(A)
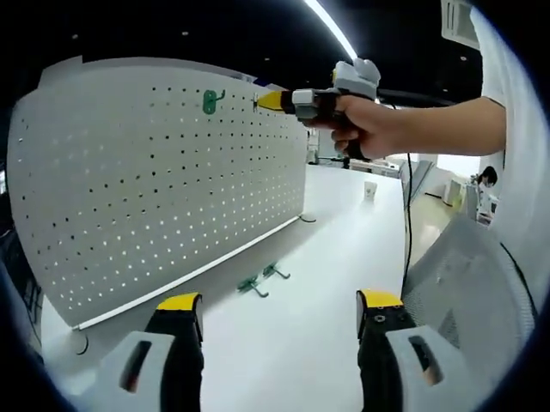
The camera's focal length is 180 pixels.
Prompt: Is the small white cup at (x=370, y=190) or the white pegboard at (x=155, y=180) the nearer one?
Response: white pegboard

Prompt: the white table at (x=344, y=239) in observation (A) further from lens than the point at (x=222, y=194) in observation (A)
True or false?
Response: True.

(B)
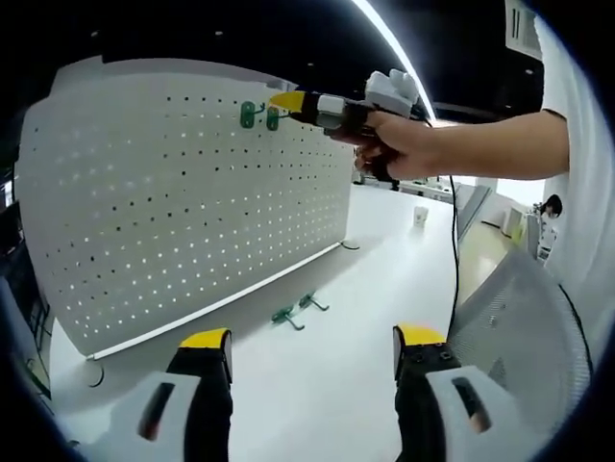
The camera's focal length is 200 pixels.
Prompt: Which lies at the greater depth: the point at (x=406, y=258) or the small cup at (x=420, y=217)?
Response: small cup at (x=420, y=217)

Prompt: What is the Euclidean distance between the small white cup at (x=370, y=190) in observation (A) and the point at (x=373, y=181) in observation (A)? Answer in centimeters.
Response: 61.8

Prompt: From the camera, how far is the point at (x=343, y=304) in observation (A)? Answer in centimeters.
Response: 26.2

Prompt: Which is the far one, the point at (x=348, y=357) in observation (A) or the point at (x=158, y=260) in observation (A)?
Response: point at (x=158, y=260) in observation (A)

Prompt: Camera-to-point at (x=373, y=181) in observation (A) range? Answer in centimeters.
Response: 133.7

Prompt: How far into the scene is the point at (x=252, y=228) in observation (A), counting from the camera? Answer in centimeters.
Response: 42.8

